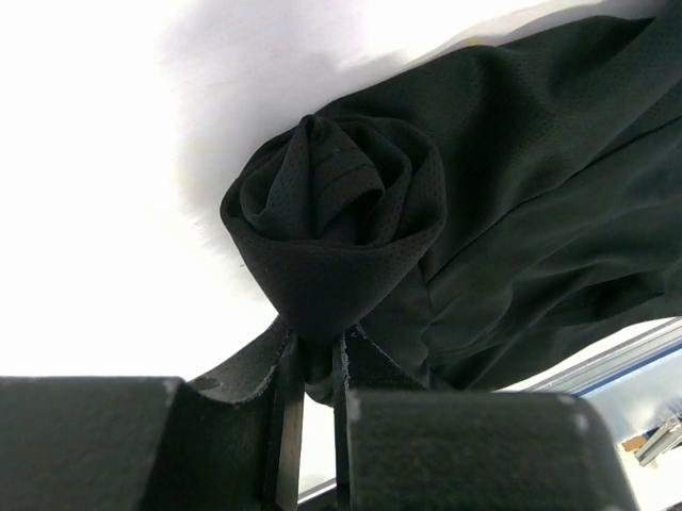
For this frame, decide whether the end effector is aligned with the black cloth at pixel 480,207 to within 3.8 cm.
nope
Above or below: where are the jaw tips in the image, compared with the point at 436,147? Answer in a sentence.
The jaw tips appear below the point at 436,147 in the image.
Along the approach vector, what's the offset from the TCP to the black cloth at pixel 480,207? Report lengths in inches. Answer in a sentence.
Only counting the approach direction, the black cloth at pixel 480,207 is forward of the fingertip plane by 0.8 in.
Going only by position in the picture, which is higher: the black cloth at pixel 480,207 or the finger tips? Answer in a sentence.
In the picture, the black cloth at pixel 480,207 appears higher than the finger tips.
